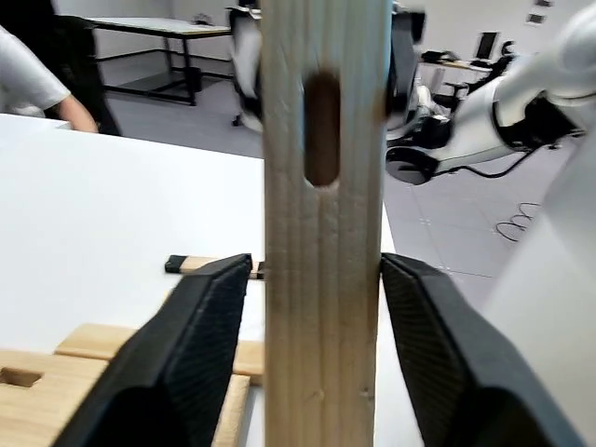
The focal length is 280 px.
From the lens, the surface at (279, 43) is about 3 inches away.
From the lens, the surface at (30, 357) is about 10 inches away.
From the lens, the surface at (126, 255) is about 15 inches away.
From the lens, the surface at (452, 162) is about 13 inches away.
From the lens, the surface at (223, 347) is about 3 inches away.
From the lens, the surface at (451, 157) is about 12 inches away.
